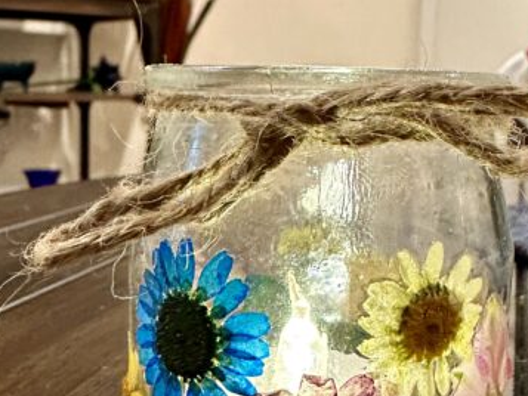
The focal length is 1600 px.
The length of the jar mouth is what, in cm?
6.2 cm.
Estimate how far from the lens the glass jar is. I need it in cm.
29.0 cm.
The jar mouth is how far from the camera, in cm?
27.9 cm.
